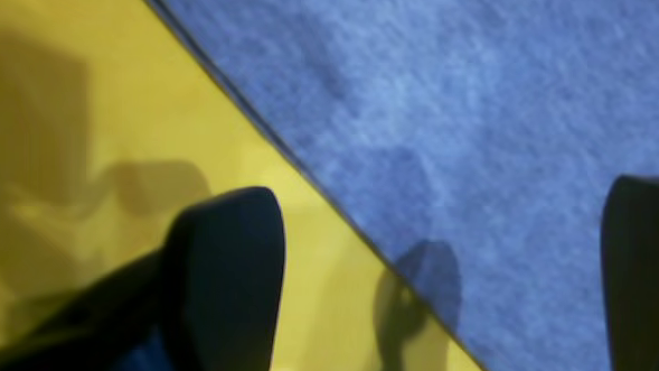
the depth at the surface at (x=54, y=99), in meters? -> 0.177
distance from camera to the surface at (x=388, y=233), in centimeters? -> 19.2
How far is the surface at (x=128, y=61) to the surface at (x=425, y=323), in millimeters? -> 113
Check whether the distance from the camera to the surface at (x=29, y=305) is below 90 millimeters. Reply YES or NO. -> NO
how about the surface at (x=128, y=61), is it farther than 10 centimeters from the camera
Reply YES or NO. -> YES
